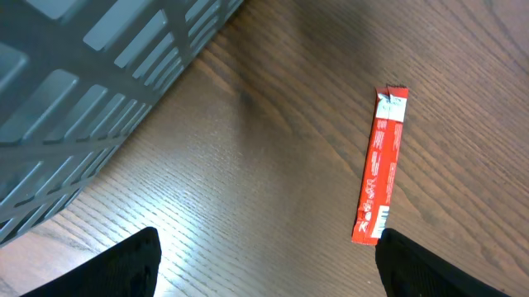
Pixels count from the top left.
[request] Should the end effector go left or right so it's aligned with the red stick packet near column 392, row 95?
[reply] right
[request] Along the gripper's pointing direction, would the red stick packet lie beyond a 13 inches advance?
[reply] no
